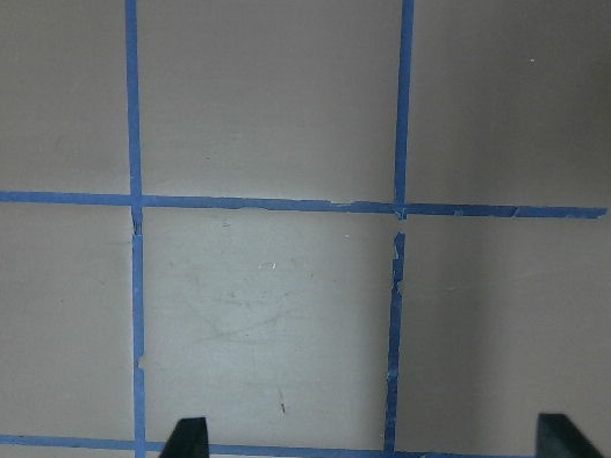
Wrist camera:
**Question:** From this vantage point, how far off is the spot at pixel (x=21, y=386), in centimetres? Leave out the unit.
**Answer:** 52.5

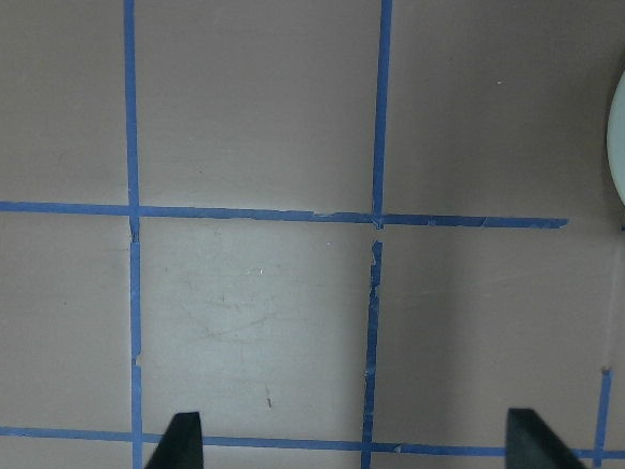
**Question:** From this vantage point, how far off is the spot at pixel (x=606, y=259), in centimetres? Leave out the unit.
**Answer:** 48.5

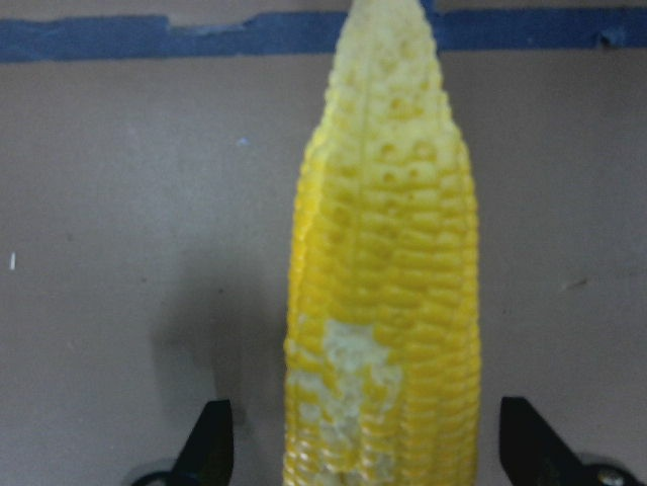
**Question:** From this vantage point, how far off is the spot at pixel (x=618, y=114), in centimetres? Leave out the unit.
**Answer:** 13.3

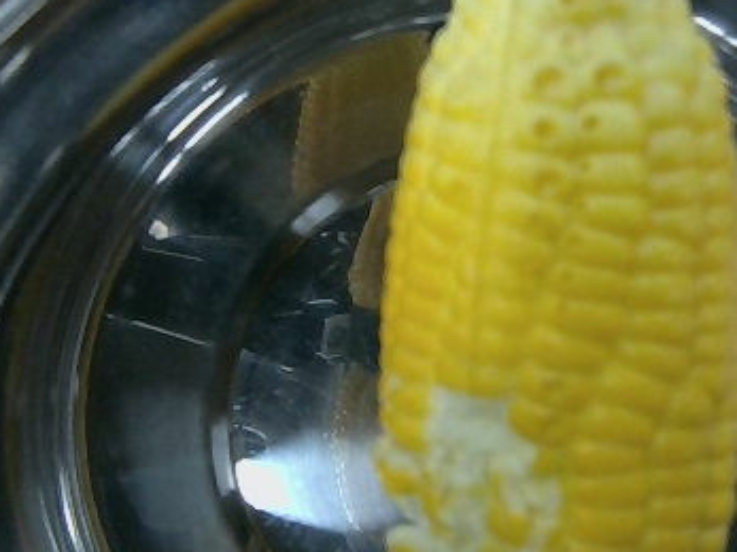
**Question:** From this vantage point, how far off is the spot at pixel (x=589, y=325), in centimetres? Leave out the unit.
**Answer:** 10.1

